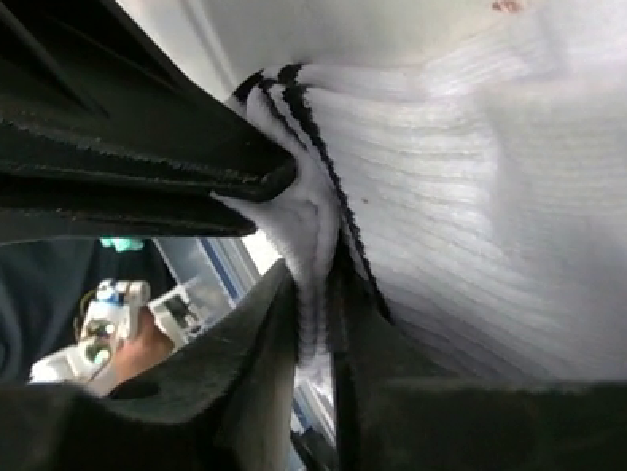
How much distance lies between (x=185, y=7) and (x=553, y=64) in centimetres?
13.4

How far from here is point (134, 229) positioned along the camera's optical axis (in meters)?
0.12

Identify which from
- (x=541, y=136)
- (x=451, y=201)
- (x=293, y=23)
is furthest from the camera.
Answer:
(x=293, y=23)

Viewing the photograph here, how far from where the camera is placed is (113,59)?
126mm

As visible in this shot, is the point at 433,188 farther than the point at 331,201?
No

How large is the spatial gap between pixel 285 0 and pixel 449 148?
0.154 ft

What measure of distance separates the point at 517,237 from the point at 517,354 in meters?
0.03

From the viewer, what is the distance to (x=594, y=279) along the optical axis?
0.08 meters

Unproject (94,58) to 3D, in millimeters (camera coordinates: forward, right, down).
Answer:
(124, -44, -35)

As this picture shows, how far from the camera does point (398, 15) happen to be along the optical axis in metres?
0.08

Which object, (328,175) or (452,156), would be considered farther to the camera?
(328,175)

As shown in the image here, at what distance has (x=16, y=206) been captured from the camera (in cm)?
10.7

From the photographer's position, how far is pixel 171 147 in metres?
0.11

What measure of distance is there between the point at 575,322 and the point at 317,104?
60mm

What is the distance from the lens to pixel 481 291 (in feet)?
0.33

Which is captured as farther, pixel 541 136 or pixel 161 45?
pixel 161 45

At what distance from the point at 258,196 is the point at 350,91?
2.8cm

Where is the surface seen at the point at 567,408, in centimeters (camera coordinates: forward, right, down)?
(3.4, 1.4, 0.9)

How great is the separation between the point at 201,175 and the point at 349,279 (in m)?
0.04

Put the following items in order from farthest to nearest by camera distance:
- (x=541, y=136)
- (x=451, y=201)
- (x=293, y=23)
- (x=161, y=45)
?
(x=161, y=45) > (x=293, y=23) > (x=451, y=201) > (x=541, y=136)

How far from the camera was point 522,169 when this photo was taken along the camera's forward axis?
7.6cm

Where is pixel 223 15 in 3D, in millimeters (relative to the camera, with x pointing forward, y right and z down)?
(147, -21, -53)

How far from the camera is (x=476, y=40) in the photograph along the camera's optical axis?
0.07m
